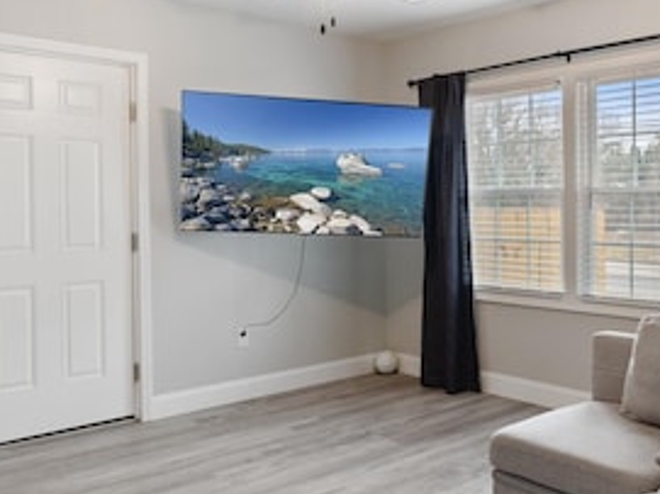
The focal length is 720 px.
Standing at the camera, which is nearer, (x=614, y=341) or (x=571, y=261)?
(x=614, y=341)

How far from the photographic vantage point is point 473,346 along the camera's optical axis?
4933mm

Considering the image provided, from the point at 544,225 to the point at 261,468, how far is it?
230 centimetres

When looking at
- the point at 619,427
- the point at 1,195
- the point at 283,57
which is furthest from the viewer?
the point at 283,57

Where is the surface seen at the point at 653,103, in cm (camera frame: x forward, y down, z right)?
(393, -82, 185)

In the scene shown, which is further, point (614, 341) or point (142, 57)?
point (142, 57)

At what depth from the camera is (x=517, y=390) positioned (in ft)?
15.4

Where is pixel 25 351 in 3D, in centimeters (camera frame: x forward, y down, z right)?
(425, 58, -164)

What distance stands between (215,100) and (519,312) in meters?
2.34

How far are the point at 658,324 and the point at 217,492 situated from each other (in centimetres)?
206

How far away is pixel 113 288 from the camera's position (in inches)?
179

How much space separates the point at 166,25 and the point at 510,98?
7.30 ft

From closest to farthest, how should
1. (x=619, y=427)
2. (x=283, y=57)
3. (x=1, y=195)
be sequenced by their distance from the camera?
1. (x=619, y=427)
2. (x=1, y=195)
3. (x=283, y=57)

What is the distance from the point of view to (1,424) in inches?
165

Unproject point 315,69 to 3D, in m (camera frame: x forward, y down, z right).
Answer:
(5.33, -1.29, -0.07)

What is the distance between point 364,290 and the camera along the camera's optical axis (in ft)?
18.5

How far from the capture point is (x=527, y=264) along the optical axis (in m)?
4.66

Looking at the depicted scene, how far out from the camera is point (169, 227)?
4.71 m

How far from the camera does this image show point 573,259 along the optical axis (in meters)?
4.37

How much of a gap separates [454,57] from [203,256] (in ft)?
7.25

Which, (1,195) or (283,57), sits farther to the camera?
(283,57)

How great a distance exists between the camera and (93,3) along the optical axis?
4383 mm

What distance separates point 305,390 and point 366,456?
4.88 ft
